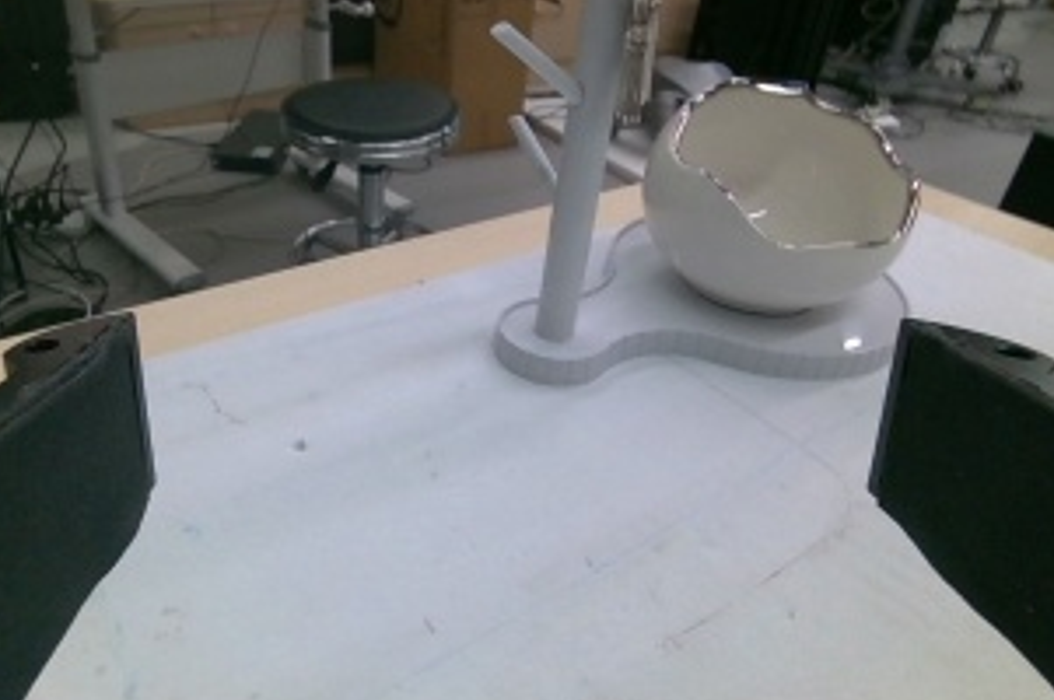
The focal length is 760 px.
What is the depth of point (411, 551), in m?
0.281
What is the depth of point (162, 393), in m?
0.350
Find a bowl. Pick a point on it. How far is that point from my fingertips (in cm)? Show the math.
Where the fingertips would meet: pixel (499, 354), depth ≈ 11.4 cm
Bowl: pixel (782, 190), depth ≈ 44.4 cm
Forward = object depth − fingertip depth = 44.4 − 11.4 = 33.0 cm
Right of the fingertips ≈ 19.4 cm
Down from the fingertips ≈ -7.4 cm
Straight-line distance = √(forward² + right² + down²) = √(33.0² + 19.4² + (-7.4)²) = 39.0 cm
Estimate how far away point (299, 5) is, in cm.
189.7
